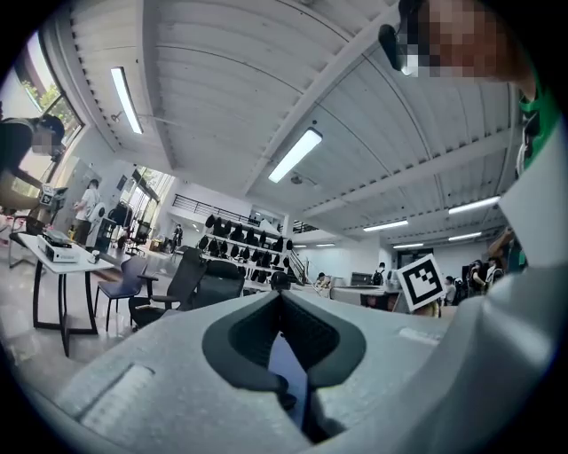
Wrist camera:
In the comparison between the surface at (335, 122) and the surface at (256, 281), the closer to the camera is the surface at (335, 122).
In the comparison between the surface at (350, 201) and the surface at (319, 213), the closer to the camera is the surface at (350, 201).
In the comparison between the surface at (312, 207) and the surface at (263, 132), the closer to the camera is the surface at (263, 132).
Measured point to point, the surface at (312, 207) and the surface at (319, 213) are 0.29 m apart.
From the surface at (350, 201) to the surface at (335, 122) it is 1.81 m.
